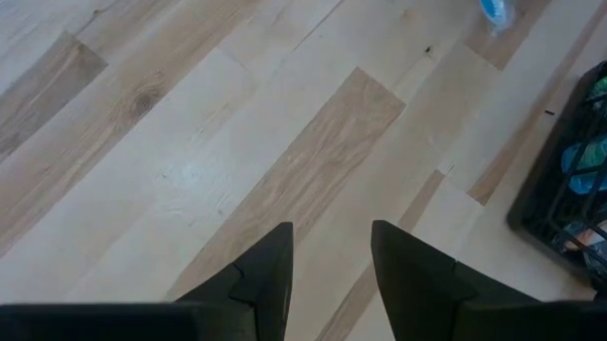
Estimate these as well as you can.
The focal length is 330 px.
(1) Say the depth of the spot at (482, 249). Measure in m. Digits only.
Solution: 0.222
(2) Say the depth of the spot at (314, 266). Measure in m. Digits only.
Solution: 0.209
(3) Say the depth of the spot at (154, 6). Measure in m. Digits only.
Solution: 0.235
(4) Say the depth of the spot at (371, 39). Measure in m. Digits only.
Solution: 0.248
